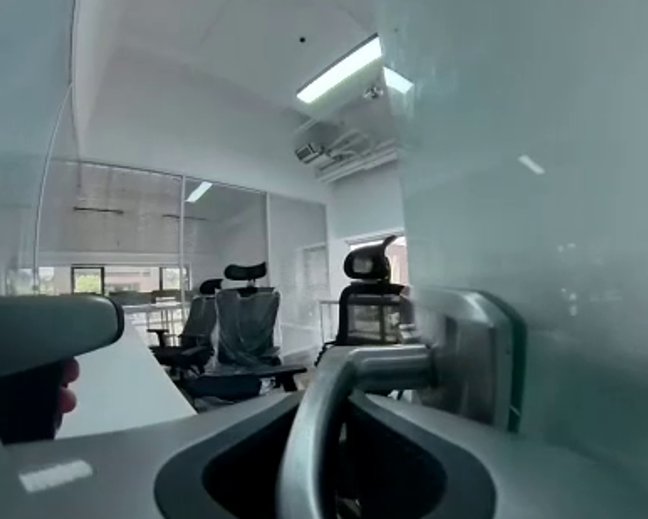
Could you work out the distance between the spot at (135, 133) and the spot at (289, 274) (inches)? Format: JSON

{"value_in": 113.7}

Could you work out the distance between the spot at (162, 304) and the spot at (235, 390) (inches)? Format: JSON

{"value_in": 84.6}

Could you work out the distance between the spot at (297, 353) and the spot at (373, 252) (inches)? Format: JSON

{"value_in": 133.4}

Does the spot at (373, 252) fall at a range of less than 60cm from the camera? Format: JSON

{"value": false}

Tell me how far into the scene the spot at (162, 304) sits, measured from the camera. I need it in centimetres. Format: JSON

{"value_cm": 285.5}

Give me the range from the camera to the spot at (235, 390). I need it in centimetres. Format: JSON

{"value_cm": 133.4}

